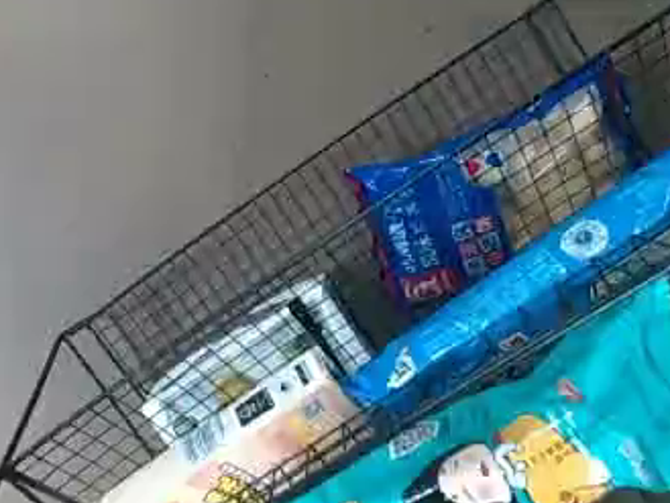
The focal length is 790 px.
1. How far is pixel [320, 251] from me, looking through this camera? Tell me briefly.
23.2 inches from the camera.
2. Could you check if pixel [49, 108] is closer to the camera than 10 inches? (Y/N)
N
3. Say the depth of pixel [218, 220]. Tell me briefly.
Close to 23.1 inches.
4. Say the depth of pixel [80, 310]. Tell me briefly.
Estimated at 23.4 inches.
5. Say the depth of pixel [102, 7]. Tell me briefly.
Somewhere near 22.6 inches.
6. I need to know: is pixel [510, 310] nearer the camera than pixel [139, 176] is? (Y/N)
Y
